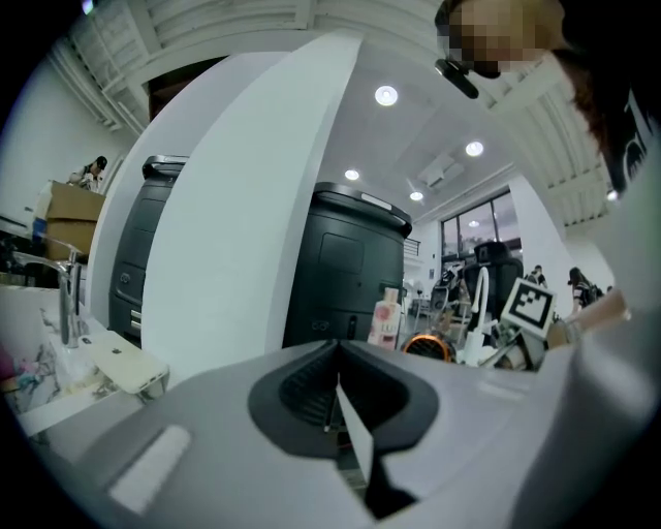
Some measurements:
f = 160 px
Question: Depth to the spot at (x=240, y=294), please.
Answer: ~0.6 ft

Question: How far off is the spot at (x=256, y=147) from whoever took this picture?
Answer: ~0.7 ft

Question: Distance, the spot at (x=240, y=294) to the spot at (x=471, y=238)?
Answer: ~23.2 ft

Question: How far does the camera sit from the spot at (x=460, y=151)?
Answer: ~11.2 ft

Question: Please report the distance between the lens and the spot at (x=453, y=221).
Answer: ~18.3 ft

Question: Can you tell if the spot at (x=214, y=149) is closer to the camera than the spot at (x=438, y=206)?
Answer: yes

Question: For the log: distance between the spot at (x=438, y=206) and the spot at (x=453, y=221)?
Answer: ~3.2 ft

